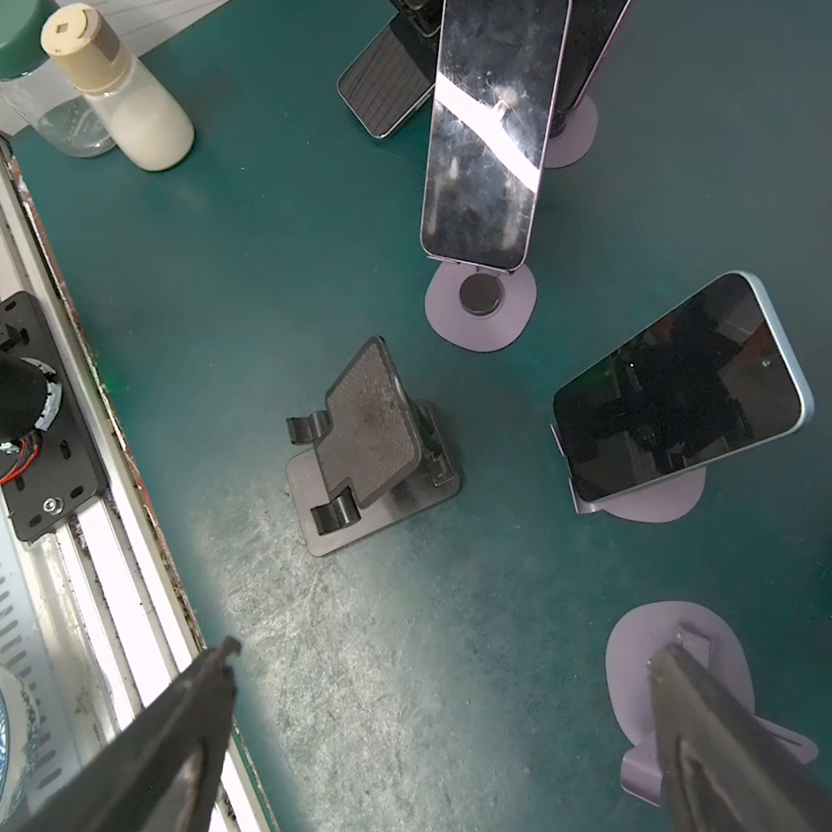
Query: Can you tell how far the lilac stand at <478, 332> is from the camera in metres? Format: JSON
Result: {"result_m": 0.391}
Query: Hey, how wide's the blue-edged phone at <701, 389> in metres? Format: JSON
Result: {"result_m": 0.070}
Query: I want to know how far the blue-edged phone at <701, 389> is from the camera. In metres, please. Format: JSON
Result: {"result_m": 0.241}
